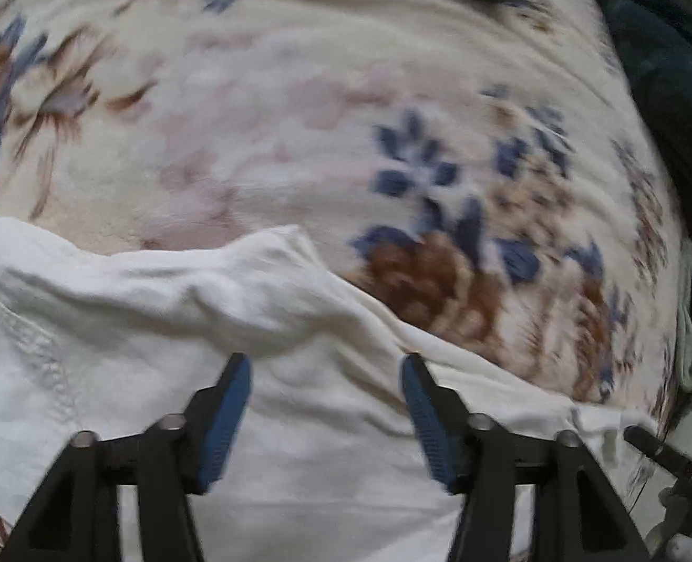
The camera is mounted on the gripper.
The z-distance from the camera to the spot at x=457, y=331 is 188 mm.
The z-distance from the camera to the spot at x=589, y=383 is 237 mm.
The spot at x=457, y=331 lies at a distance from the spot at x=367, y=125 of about 135 mm.
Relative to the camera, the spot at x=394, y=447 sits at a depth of 162 mm.
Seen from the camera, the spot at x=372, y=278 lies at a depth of 172 mm.
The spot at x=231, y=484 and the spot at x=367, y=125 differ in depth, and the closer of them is the spot at x=231, y=484.
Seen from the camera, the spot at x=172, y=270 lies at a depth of 126 mm.
